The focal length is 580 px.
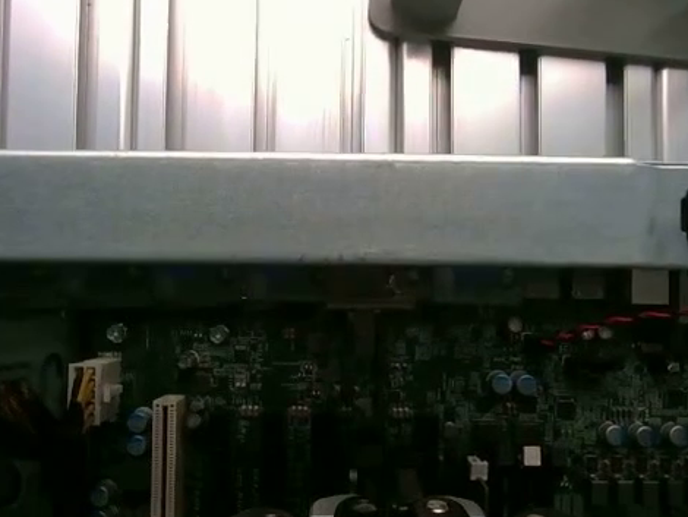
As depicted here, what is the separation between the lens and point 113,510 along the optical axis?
0.23 m

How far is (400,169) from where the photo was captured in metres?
0.09

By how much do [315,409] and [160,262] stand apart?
157 mm

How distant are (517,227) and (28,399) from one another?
0.503ft

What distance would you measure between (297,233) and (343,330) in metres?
0.15

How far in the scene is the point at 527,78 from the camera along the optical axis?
0.26 metres

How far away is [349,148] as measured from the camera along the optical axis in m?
0.26

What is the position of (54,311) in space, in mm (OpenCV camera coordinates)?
(-109, 20, 218)

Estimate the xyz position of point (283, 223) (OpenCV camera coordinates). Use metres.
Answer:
(-0.009, -0.005, 0.086)

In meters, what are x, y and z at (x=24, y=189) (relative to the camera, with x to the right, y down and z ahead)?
(-0.048, -0.010, 0.087)

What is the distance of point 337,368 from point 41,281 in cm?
13.0

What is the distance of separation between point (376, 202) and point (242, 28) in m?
0.21

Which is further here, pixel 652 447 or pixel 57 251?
pixel 652 447

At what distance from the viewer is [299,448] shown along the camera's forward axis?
23.0 cm

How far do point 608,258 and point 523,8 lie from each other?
8.34 inches

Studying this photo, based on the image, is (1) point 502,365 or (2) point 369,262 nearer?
(2) point 369,262

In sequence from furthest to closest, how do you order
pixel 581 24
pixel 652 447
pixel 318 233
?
pixel 581 24, pixel 652 447, pixel 318 233

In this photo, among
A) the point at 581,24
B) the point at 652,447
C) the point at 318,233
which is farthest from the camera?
the point at 581,24

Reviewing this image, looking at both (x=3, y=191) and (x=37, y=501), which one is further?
(x=37, y=501)

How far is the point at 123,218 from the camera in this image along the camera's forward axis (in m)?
0.09

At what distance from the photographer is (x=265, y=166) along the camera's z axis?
0.09 metres

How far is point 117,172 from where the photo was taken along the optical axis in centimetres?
8.7

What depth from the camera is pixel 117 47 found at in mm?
261
